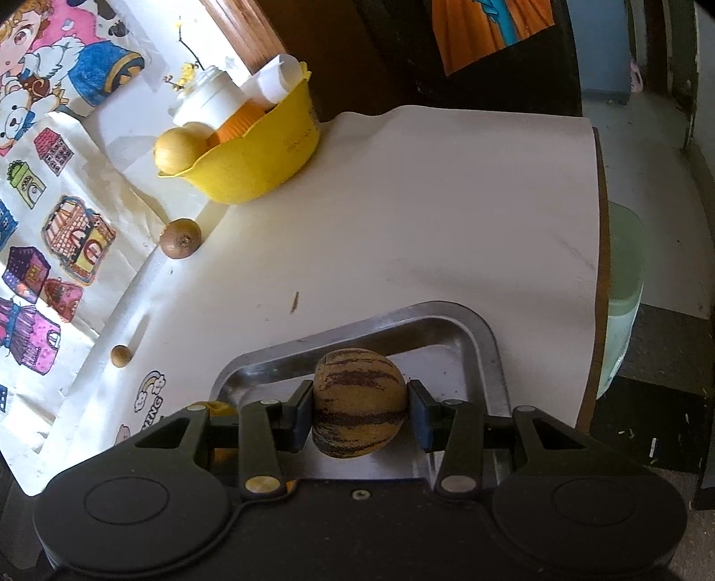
The camera sees point (196, 382) at a depth of 26.4 centimetres.
The camera sees point (309, 446) at a depth of 19.1 centimetres.
The camera sees point (534, 130) at a depth of 26.0 centimetres.
The camera sees point (101, 137) at a depth of 28.7 centimetres.
The camera sees point (529, 125) at a depth of 26.7 centimetres.
The camera sees point (336, 268) at a depth of 26.4 centimetres.
The estimated depth of point (351, 274) from the camera is 25.5 centimetres.
The estimated distance from point (101, 137) to point (351, 274) is 37.9 centimetres.
